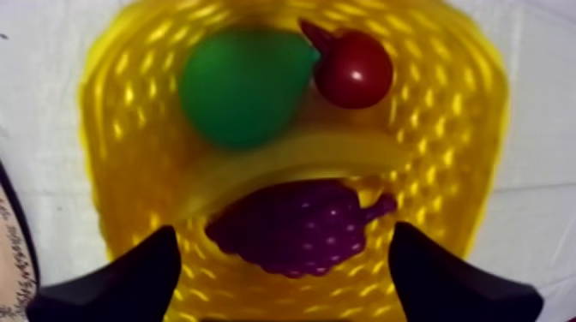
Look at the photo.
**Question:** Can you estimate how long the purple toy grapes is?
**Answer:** 4 inches

